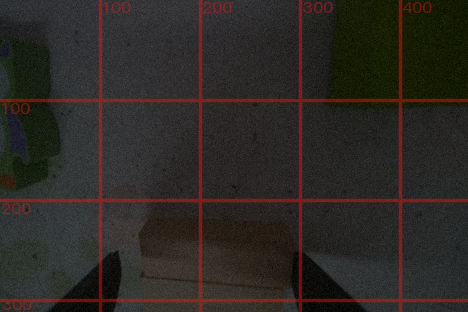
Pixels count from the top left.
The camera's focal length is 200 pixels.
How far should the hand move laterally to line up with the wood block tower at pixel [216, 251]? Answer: Right: 6mm.
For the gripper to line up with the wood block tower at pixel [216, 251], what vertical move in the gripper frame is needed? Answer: Up: 4mm.
